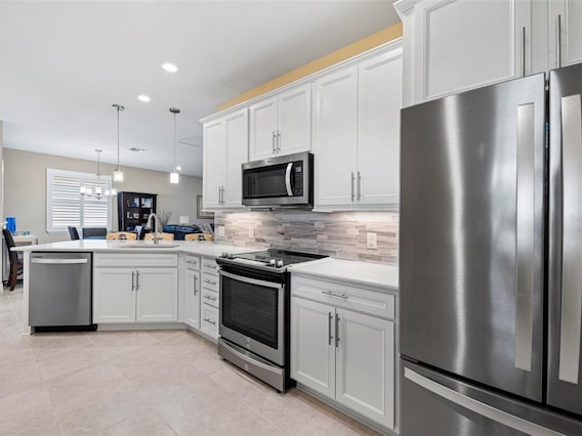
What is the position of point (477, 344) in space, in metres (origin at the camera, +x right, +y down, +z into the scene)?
(0.70, 0.48, 1.15)

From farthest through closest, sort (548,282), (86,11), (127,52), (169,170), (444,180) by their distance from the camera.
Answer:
(169,170) > (127,52) > (86,11) > (444,180) > (548,282)

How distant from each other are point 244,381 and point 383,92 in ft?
7.86

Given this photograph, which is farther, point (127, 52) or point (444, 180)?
point (127, 52)

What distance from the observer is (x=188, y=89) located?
343 centimetres

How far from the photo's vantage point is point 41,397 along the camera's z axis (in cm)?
200

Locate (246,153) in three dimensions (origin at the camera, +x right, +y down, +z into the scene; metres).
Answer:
(-0.46, -0.67, 3.04)

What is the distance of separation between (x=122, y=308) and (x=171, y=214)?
697cm

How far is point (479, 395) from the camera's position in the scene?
1148 mm

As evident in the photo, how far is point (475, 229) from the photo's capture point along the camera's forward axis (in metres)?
1.16

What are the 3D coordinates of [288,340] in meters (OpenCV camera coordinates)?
(-0.02, 0.89, 2.16)

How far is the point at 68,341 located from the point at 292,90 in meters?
3.30

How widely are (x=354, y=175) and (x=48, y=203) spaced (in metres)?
7.73

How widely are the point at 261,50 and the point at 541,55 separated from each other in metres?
2.10

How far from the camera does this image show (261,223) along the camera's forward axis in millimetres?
3317

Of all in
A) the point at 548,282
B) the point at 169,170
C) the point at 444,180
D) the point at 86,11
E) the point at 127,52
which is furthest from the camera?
the point at 169,170

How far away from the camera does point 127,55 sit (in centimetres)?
270

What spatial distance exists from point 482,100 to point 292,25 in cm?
172

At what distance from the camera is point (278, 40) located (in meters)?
2.50

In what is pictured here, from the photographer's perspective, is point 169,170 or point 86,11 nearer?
point 86,11

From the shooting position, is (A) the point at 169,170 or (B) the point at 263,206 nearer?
(B) the point at 263,206

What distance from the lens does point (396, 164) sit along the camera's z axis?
205cm

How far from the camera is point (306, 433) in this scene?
1.78 meters
